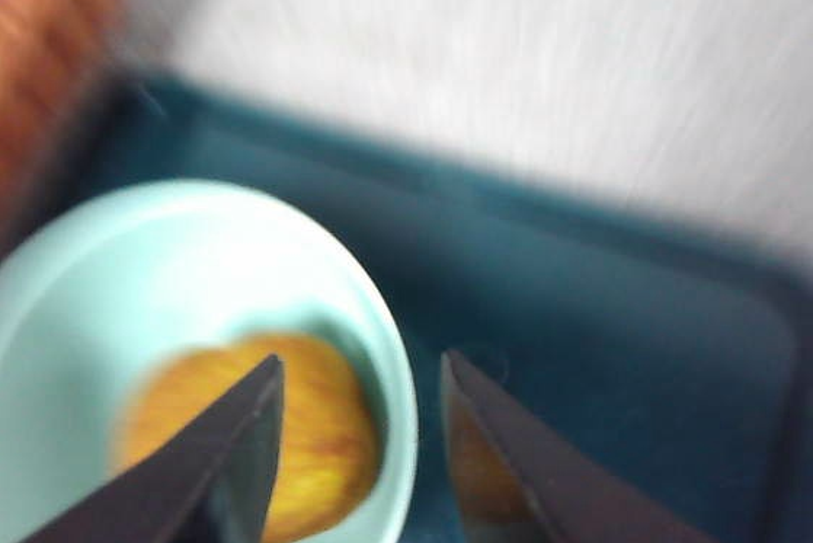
[INFO] the yellowish fruit located at [326, 453] along-axis offset from fingertips: 0.026 m
[INFO] the bowl located at [102, 293] along-axis offset from fingertips: 0.064 m
[INFO] the bowl located at [102, 293] left-right offset relative to the gripper: 0.075 m to the left
[INFO] in-plane offset from the gripper axis to the yellowish fruit located at [326, 453]: 0.009 m to the left, 0.041 m down
